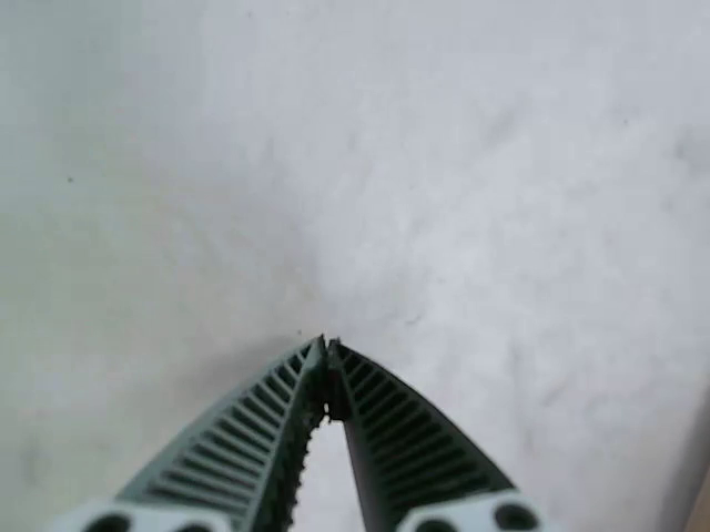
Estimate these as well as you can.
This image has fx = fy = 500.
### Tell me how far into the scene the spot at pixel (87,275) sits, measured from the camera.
Roughly 4.9in.

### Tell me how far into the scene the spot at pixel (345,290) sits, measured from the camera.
Roughly 4.9in.

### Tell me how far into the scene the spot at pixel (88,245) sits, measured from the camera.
Roughly 4.8in.

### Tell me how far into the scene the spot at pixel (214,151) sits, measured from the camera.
Roughly 4.8in.

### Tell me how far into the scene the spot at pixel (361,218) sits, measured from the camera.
Roughly 4.9in.

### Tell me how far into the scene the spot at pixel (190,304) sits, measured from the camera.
Roughly 4.9in.

